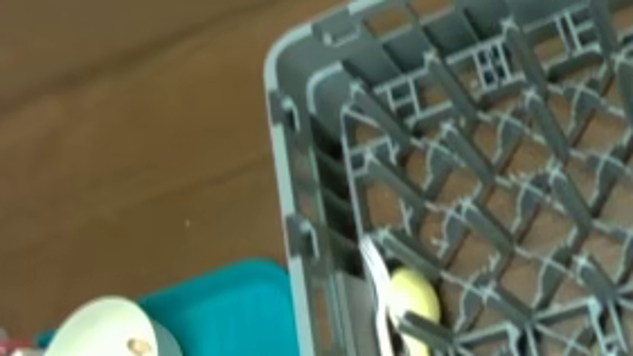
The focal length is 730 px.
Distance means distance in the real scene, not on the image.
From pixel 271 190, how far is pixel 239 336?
0.401ft

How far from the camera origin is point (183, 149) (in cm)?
68.3

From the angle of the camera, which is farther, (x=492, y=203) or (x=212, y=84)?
(x=212, y=84)

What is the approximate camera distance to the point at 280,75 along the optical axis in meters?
0.52

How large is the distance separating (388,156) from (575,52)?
0.15 metres

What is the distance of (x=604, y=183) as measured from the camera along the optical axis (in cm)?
45.0

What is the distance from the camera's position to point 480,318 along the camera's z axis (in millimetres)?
462

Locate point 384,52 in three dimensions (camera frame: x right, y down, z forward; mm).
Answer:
(50, -90, 533)

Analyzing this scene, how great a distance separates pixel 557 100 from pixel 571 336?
0.550 ft

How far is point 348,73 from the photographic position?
541mm

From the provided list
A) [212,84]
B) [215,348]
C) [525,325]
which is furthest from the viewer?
[212,84]

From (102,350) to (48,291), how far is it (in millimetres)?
129

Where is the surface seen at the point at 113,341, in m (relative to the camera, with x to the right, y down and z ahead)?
(-0.157, 0.129, 0.595)

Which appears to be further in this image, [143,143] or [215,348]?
[143,143]

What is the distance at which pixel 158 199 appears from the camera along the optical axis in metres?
0.67

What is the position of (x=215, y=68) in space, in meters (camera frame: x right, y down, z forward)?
(-0.092, -0.101, 0.706)

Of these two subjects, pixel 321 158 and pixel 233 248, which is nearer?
pixel 321 158

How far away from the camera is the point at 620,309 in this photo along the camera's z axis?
0.42m

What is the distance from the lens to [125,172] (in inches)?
27.97

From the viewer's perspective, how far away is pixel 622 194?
1.466ft

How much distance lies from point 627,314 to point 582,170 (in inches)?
3.96

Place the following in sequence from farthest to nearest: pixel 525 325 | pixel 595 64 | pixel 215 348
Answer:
pixel 215 348 → pixel 595 64 → pixel 525 325

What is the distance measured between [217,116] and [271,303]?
0.20 meters
